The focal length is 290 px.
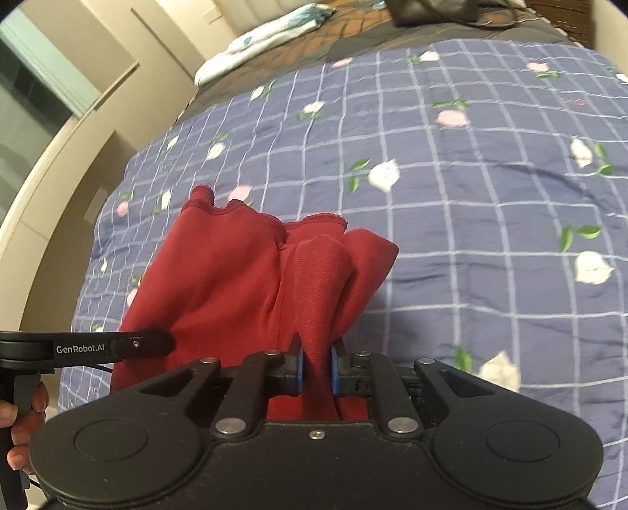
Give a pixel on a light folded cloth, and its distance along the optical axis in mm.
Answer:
[267,35], 947 mm

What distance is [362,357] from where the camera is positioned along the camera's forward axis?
102 millimetres

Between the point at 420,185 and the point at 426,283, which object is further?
the point at 420,185

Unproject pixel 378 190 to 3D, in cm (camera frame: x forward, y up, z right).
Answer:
(37.5, 10.6, 8.1)

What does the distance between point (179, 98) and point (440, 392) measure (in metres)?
2.064

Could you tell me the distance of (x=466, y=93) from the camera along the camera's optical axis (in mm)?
374

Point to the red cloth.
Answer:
(235, 274)

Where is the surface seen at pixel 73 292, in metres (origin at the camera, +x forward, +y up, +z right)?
(1.322, -0.136, -1.489)

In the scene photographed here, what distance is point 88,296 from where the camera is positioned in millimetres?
637

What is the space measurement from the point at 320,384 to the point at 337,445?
72mm

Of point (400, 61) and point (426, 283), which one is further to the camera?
point (400, 61)

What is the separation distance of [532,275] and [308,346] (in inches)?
10.00

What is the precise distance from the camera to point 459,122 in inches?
14.01

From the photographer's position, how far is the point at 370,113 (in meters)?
0.440

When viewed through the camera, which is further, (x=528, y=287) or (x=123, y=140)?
(x=123, y=140)

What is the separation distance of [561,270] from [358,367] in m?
0.271

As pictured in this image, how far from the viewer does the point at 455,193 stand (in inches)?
12.84

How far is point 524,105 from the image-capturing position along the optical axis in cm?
31.7

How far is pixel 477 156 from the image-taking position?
0.328 metres
